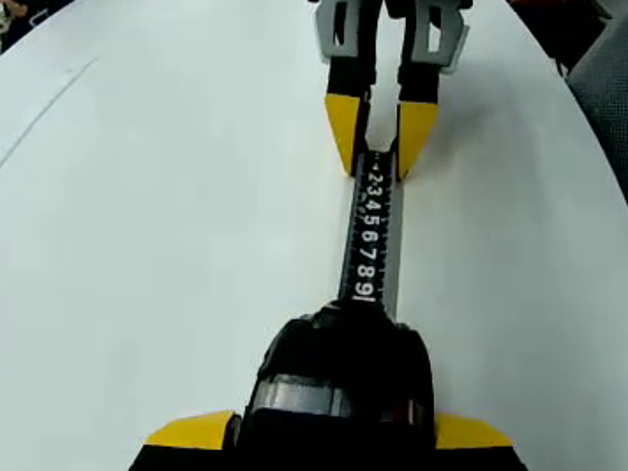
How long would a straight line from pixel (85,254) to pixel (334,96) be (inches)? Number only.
7.3

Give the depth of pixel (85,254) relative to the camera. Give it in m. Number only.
0.213

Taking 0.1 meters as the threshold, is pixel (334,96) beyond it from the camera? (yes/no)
yes

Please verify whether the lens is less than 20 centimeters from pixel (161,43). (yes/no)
no

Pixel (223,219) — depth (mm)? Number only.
217

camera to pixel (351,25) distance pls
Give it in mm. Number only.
190

